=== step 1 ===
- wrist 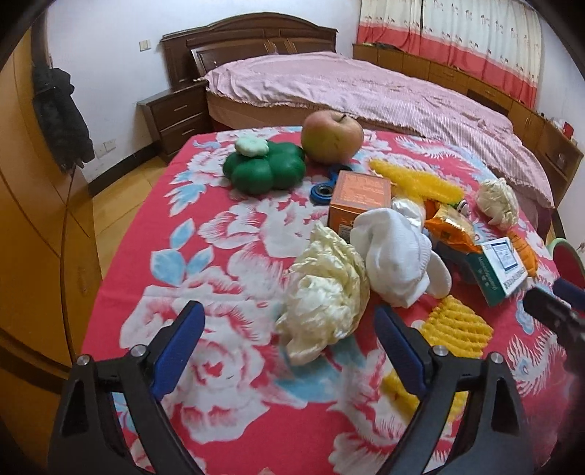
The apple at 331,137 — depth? 22.1 cm
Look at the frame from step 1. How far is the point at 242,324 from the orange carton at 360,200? 12.0 cm
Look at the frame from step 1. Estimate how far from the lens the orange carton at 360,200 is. 15.5 cm
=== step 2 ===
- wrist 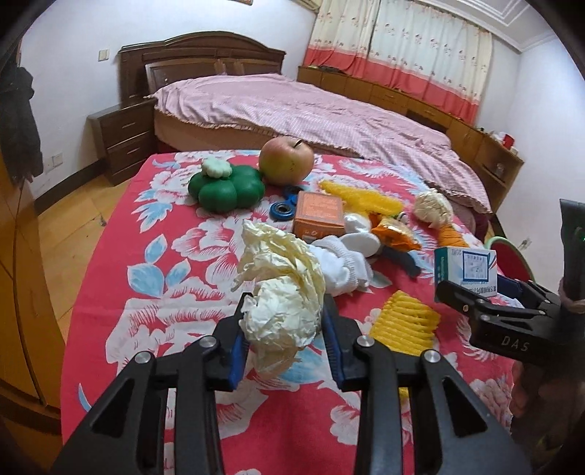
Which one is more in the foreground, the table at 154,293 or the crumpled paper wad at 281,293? the crumpled paper wad
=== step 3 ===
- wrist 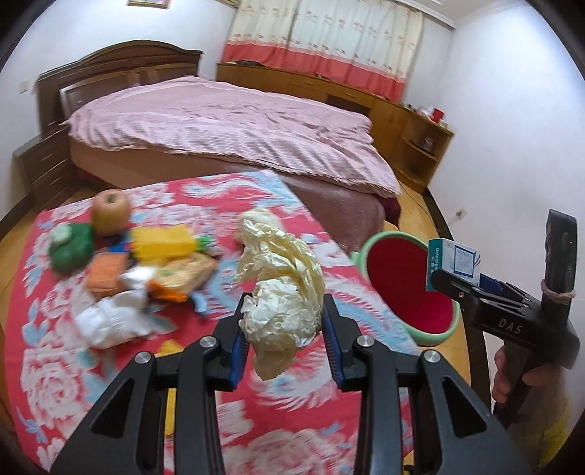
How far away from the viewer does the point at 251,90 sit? 187.4 cm
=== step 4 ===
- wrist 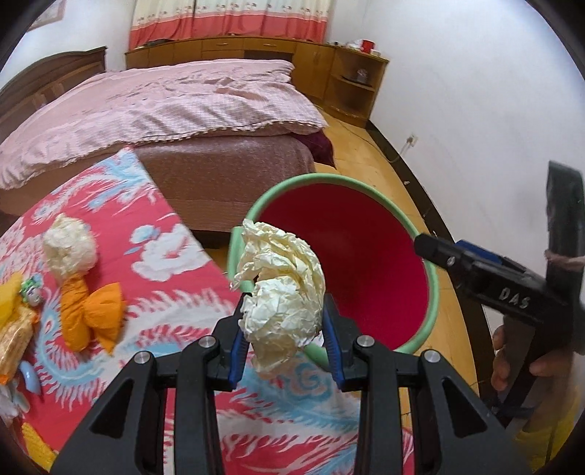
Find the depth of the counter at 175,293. 15.6 cm
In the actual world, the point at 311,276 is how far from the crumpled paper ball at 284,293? 2.0 cm
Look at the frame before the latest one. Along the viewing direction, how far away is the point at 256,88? 257.7 cm
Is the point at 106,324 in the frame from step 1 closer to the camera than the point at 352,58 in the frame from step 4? yep
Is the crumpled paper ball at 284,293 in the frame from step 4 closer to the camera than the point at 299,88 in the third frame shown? yep
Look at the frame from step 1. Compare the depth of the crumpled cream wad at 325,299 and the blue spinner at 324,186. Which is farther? the blue spinner
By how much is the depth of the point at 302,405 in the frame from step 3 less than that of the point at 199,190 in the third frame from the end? 6.5 cm
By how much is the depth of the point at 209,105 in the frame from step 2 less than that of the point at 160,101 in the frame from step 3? 15.9 cm
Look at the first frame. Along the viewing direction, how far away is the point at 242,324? 14.4 cm
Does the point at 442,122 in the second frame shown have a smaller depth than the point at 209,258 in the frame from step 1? nope
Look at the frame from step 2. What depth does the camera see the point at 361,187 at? 34.9 cm
